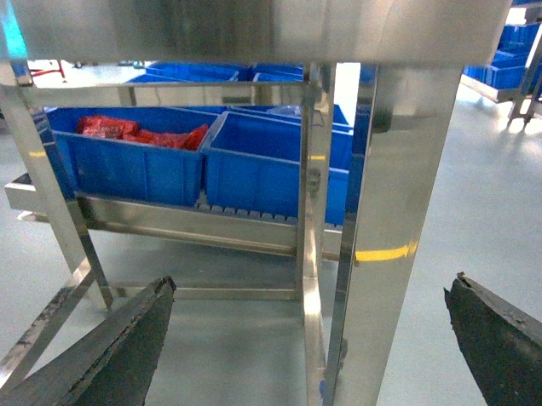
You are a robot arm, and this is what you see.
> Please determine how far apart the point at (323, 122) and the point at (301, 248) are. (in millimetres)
313 mm.
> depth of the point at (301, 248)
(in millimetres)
849 mm.
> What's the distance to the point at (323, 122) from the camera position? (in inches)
28.4 in.
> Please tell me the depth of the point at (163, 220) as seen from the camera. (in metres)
0.930 m.
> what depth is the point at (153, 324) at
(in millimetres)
91 mm.
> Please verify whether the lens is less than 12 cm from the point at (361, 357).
No.
